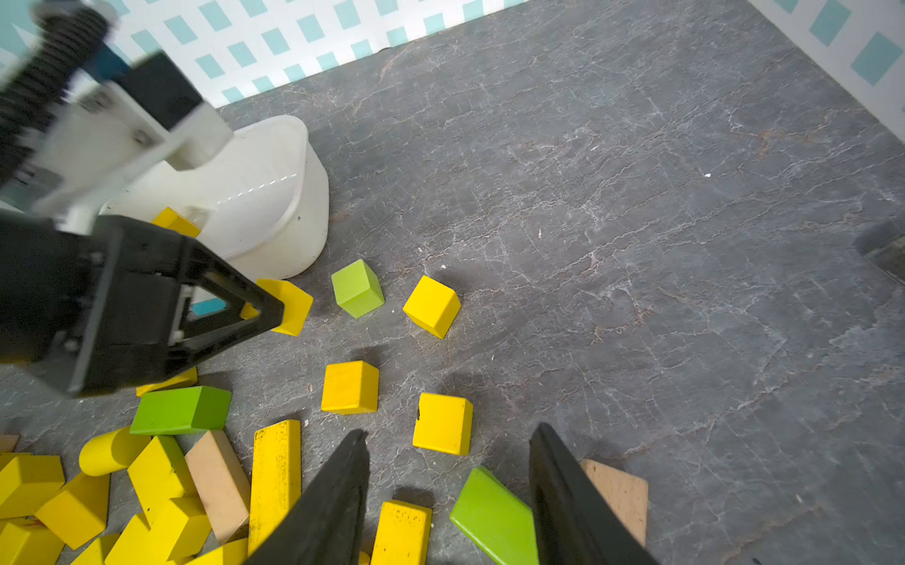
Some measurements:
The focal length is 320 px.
If the yellow block located at (x=403, y=528) were spun around to face directly toward the green block located at (x=180, y=410), which side of the picture would it be facing, right or left?
Answer: left
Suppose the robot picks up the green block located at (x=180, y=410), then the yellow block located at (x=403, y=528). Which way does its hand move between the picks, left or right?
Answer: right
If you swept your eyes up from the bottom edge of the picture, which of the yellow block located at (x=403, y=528) or the yellow cube located at (x=350, y=379) would you come to first?
Answer: the yellow block
